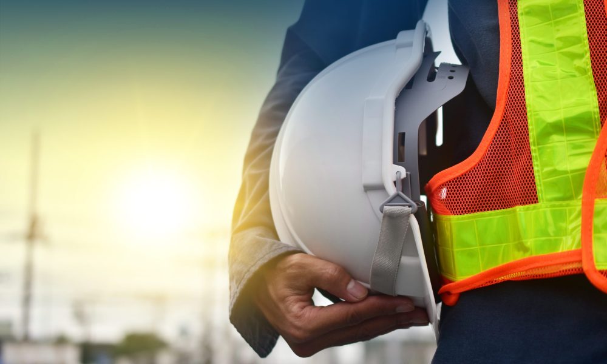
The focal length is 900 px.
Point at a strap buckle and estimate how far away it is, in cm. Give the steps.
Pixel: (399, 198)
Edges: (396, 171), (411, 213)
Apparent size = sqrt((411 - 396)^2 + (213 - 171)^2) = 45 px
Physical size ≈ 4.5 cm
Depth = focal length * physical size / apparent size = 900 * 4.5 / 45 = 90.0 cm
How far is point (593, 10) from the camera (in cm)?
87.3
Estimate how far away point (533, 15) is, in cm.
89.9
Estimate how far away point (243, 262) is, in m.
1.076
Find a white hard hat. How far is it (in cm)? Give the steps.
Pixel: (364, 166)
Edges: (354, 278), (374, 45)
Apparent size = sqrt((374 - 354)^2 + (278 - 45)^2) = 234 px
Physical size ≈ 25.4 cm
Depth = focal length * physical size / apparent size = 900 * 25.4 / 234 = 97.7 cm
